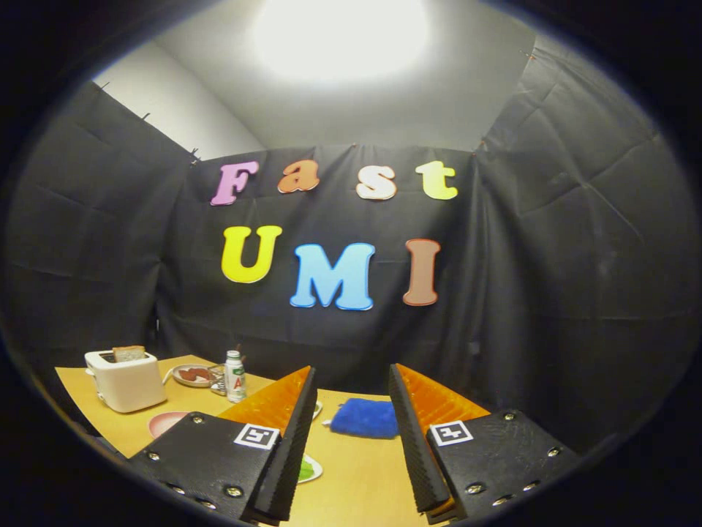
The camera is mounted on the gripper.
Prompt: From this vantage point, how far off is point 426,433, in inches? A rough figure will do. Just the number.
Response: 2

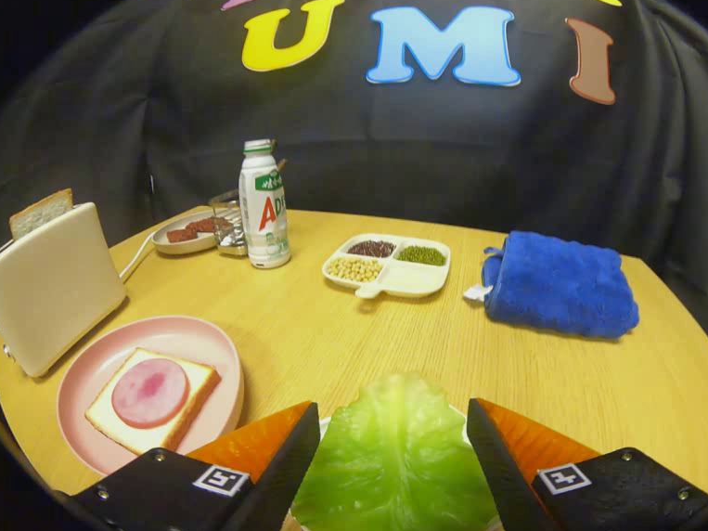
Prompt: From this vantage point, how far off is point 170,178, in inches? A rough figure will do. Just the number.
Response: 35

